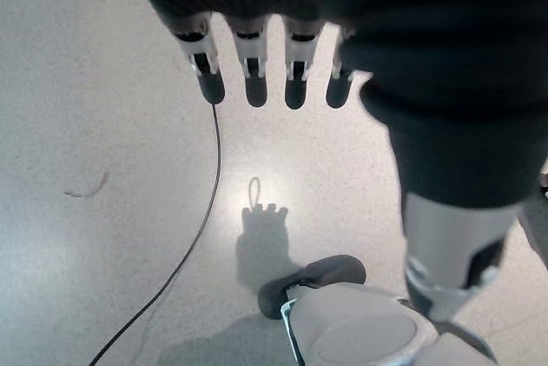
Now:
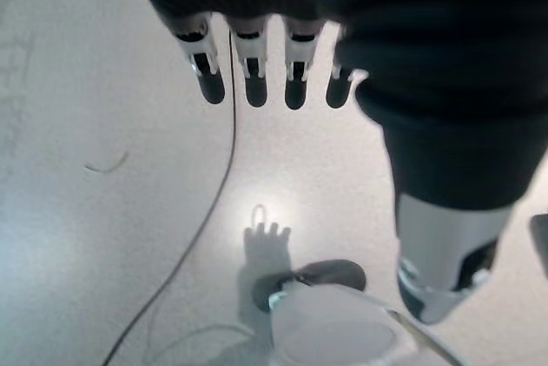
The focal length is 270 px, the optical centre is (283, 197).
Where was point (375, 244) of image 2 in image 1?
[371, 237]
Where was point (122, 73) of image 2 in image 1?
[88, 86]
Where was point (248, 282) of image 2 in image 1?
[252, 290]
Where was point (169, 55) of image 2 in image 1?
[136, 60]
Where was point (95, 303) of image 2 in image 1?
[99, 332]
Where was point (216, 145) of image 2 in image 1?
[200, 154]
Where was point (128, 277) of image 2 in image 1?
[130, 302]
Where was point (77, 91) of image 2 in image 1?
[42, 111]
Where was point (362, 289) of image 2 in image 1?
[363, 282]
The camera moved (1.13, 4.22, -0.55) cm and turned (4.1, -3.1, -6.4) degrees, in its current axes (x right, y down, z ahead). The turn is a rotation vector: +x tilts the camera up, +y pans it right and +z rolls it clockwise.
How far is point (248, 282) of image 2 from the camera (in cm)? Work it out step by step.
Same point in image 1: (252, 290)
Lens distortion: small
Without the rotation = (252, 290) rotated by (-4.1, 3.1, 6.4) degrees = (255, 308)
Disparity in y = 308 - 282 = 26 px
Pixels from centre = 308 - 197 = 111 px
Depth = (focal length × move down - pixels from centre × move ahead) / disparity = (270 × 4.22 - 111 × (-0.55)) / 26 = (1139.4 - (-61.05)) / 26 = 1200.45 / 26 = 46.2 cm
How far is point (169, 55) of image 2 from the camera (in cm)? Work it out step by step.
Same point in image 1: (136, 60)
Lens distortion: small
Without the rotation = (136, 60) rotated by (-4.1, 3.1, 6.4) degrees = (173, 73)
Disparity in y = 73 - 55 = 18 px
Pixels from centre = 73 - 197 = -124 px
Depth = (focal length × move down - pixels from centre × move ahead) / disparity = (270 × 4.22 - (-124) × (-0.55)) / 18 = (1139.4 - 68.2) / 18 = 1071.2 / 18 = 59.5 cm
